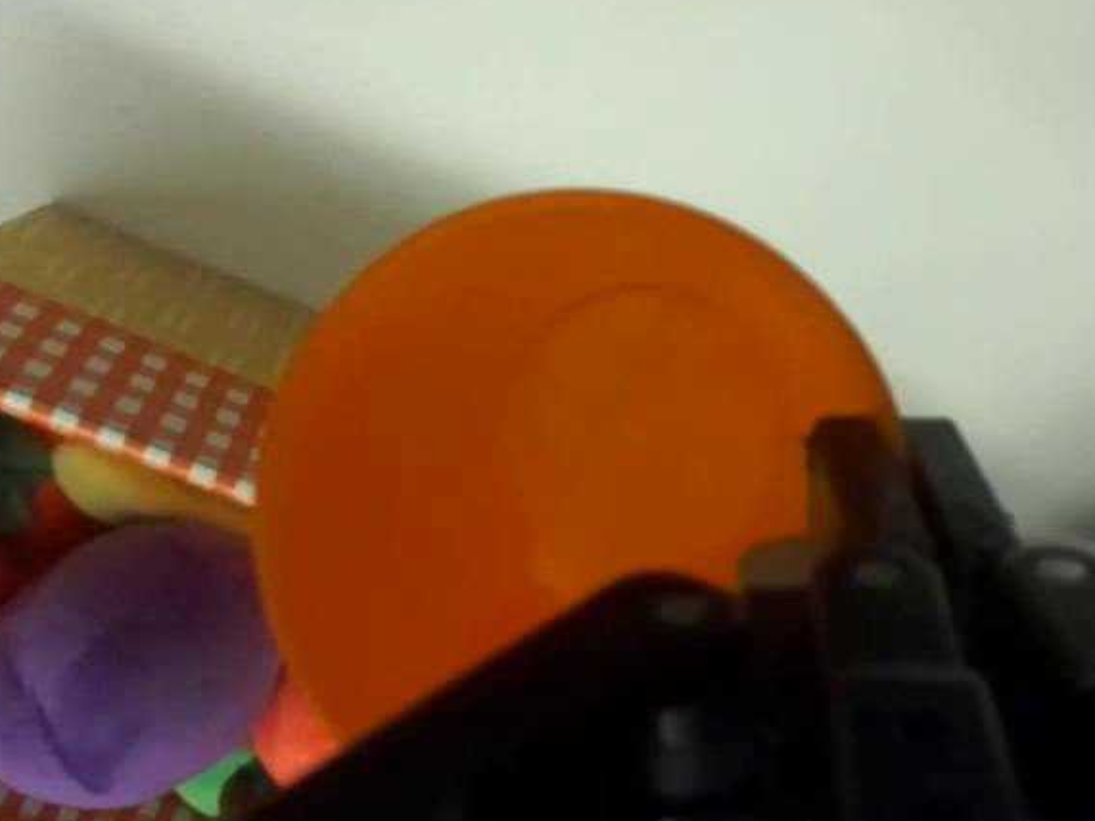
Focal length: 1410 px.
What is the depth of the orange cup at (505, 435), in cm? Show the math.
True span ≈ 7.9 cm
Edge pixels: (253, 537), (831, 304)
Span in pixels = √((831 - 253)² + (537 - 304)²) = 623 px
Distance = focal length · true span / span in pixels = 1410 · 7.9 / 623 = 17.9 cm
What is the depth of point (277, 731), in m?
0.36
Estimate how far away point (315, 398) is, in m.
0.18
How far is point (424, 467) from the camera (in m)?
0.18
